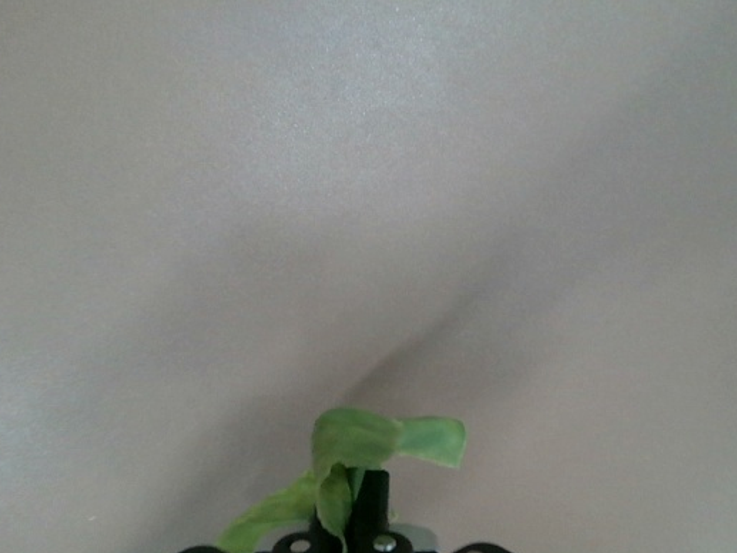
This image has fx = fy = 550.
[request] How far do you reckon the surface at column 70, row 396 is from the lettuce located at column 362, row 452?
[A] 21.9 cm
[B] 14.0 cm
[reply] [B] 14.0 cm
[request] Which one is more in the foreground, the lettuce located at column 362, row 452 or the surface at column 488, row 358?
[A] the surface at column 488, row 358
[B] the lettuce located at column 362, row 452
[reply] [B] the lettuce located at column 362, row 452
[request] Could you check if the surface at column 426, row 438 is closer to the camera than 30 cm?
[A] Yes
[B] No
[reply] [A] Yes
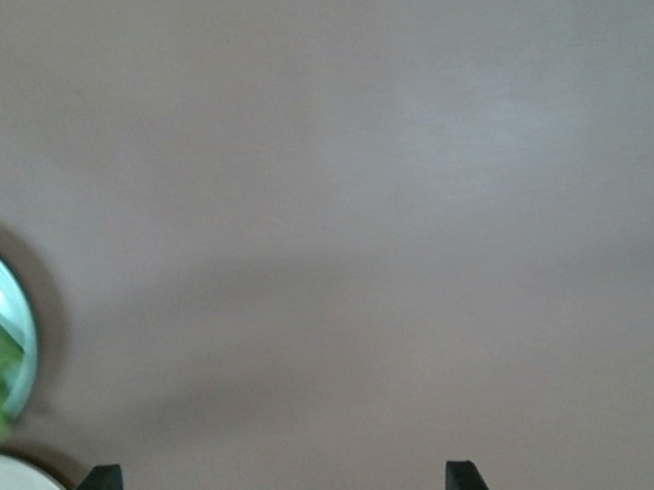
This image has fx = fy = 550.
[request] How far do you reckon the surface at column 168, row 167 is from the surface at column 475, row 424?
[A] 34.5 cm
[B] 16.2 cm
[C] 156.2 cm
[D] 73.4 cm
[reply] [A] 34.5 cm
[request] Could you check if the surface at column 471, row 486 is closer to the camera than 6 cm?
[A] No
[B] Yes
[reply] [A] No
